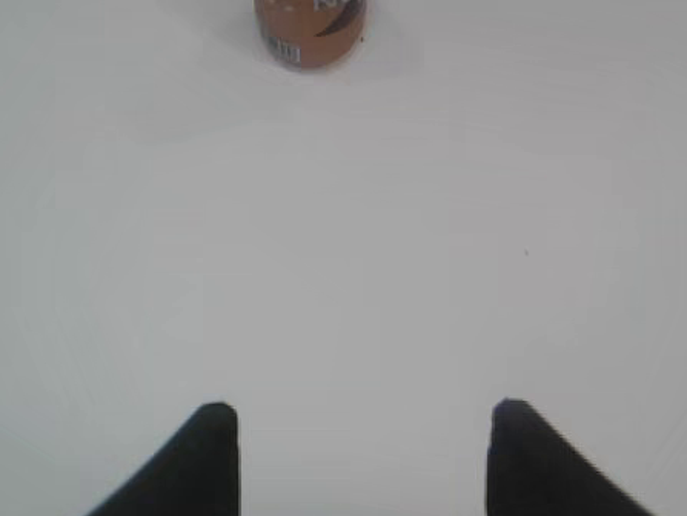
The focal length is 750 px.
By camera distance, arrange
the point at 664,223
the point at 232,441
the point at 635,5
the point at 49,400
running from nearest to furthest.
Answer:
the point at 232,441 < the point at 49,400 < the point at 664,223 < the point at 635,5

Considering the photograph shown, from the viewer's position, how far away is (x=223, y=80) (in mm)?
408

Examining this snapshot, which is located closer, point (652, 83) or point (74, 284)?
point (74, 284)

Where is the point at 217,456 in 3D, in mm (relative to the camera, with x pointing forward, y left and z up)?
(102, 17, -27)

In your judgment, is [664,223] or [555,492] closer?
[555,492]

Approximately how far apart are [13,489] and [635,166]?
1.130 feet

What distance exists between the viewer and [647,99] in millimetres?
411

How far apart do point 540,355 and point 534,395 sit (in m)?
0.020

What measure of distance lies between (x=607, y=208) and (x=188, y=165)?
21.9 cm

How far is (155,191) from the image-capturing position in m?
0.390

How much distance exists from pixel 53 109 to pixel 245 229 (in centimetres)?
12.2

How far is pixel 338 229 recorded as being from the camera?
386 mm

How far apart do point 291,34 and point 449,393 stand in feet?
0.632

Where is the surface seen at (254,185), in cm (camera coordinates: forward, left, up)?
(39.2, 4.6, 3.8)

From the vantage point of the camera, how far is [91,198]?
0.388 meters

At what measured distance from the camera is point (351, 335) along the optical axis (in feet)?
1.216

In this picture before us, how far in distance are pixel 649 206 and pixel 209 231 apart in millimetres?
227

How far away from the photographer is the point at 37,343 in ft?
1.202

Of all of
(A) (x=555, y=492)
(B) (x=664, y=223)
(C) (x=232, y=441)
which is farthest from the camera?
(B) (x=664, y=223)

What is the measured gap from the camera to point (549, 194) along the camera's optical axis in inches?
15.50

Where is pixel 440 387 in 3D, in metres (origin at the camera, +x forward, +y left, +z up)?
(0.364, -0.047, -0.063)

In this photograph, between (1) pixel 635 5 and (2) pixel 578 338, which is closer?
(2) pixel 578 338

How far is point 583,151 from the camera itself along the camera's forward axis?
40.1 cm
